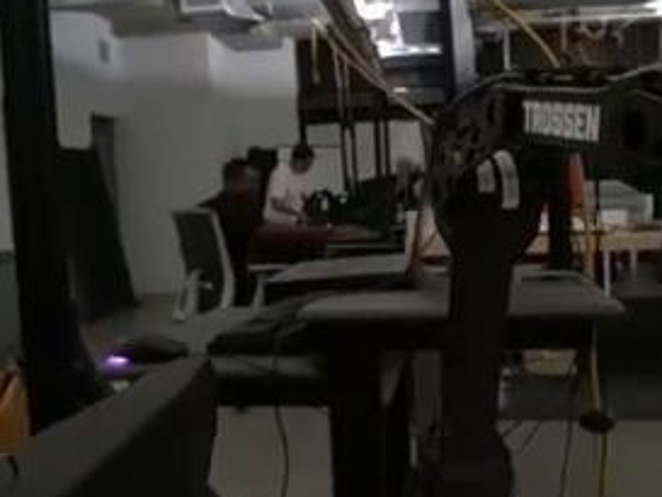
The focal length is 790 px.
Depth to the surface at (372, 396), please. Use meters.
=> It's roughly 1.14 m from the lens.
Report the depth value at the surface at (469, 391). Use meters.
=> It's 0.64 m away.
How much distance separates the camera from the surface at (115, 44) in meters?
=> Close to 5.93 m.
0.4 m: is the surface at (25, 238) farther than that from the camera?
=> Yes.
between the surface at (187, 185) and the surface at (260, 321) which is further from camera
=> It's the surface at (187, 185).
